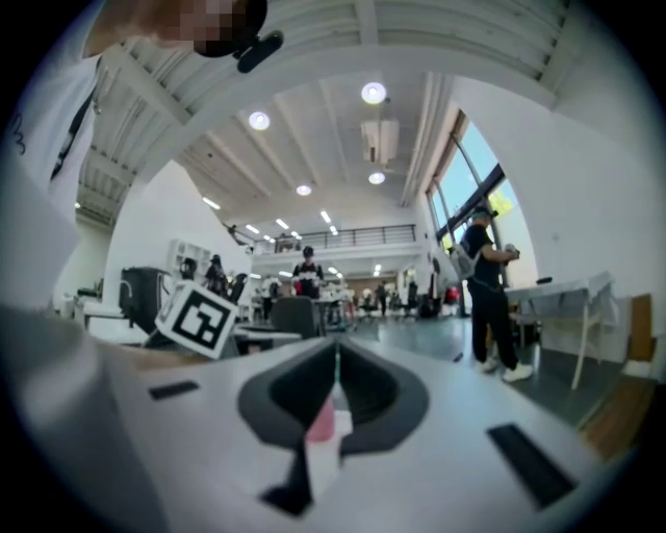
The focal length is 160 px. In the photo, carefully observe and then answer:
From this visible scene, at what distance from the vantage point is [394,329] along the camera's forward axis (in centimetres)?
333.6

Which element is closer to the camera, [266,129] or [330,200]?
[266,129]

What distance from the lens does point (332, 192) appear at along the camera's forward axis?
698.1 cm

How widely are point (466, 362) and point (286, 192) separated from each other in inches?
337.40

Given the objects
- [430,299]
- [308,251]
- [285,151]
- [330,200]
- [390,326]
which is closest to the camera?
[308,251]

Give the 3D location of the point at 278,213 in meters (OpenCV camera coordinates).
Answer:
(-2.928, -2.281, 7.075)

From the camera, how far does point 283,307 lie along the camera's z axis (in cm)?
130.1

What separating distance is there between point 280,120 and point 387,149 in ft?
11.781

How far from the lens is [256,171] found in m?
5.811

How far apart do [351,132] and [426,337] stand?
611.3 cm

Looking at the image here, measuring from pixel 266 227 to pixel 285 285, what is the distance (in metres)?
3.212

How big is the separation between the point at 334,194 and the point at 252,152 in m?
3.929

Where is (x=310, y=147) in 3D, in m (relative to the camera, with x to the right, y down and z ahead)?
(-1.059, -4.245, 5.012)

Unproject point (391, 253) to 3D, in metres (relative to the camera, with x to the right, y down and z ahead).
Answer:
(2.143, -0.310, 6.136)

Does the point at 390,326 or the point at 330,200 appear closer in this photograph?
the point at 390,326

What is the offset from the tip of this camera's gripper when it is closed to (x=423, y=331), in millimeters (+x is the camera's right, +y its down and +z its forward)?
(1769, 1428, 2775)

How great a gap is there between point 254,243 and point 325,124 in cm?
641.2

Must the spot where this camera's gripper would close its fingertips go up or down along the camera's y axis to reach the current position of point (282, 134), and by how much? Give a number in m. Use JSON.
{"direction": "up", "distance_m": 4.438}

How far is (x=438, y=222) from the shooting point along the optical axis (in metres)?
4.808

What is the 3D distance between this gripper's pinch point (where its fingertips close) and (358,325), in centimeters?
429.9

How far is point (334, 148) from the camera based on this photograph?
5.099 metres

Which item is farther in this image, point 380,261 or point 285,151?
point 380,261

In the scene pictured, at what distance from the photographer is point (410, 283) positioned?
4587 mm

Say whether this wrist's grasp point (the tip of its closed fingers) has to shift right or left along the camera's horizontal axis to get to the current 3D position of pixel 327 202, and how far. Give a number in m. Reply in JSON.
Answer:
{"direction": "left", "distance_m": 0.534}

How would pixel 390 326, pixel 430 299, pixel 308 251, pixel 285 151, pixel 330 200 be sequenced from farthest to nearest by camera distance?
pixel 330 200 > pixel 285 151 > pixel 430 299 > pixel 390 326 > pixel 308 251

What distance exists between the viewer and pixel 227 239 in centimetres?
431.2

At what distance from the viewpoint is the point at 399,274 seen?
7.187 meters
